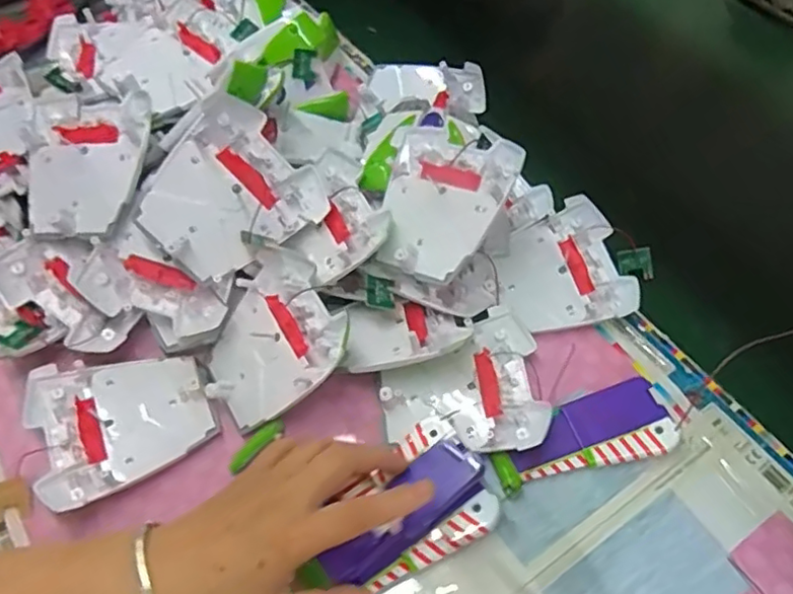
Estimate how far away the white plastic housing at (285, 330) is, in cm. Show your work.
Opposite edges: (313, 268), (237, 428)
Actual size: about 11.9 cm
Size in pixels = sqrt((313 - 237)^2 + (428 - 268)^2) = 177 px
Focal length: about 620 px
Distance from the camera = focal length * actual size / size in pixels = 620 * 11.9 / 177 = 41.7 cm
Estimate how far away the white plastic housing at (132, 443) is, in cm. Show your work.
Opposite edges: (24, 425), (218, 425)
Actual size: about 13.0 cm
Size in pixels = 218 - 24 = 194 px
Distance from the camera = focal length * actual size / size in pixels = 620 * 13.0 / 194 = 41.5 cm
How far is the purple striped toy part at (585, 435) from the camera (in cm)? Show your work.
Opposite edges: (495, 473), (669, 410)
Actual size: about 12.3 cm
Size in pixels = sqrt((669 - 495)^2 + (473 - 410)^2) = 185 px
Distance from the camera = focal length * actual size / size in pixels = 620 * 12.3 / 185 = 41.2 cm
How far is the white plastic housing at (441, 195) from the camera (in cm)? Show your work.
Opposite edges: (498, 137), (435, 282)
Actual size: about 11.0 cm
Size in pixels = sqrt((498 - 435)^2 + (282 - 137)^2) = 158 px
Distance from the camera = focal length * actual size / size in pixels = 620 * 11.0 / 158 = 43.2 cm
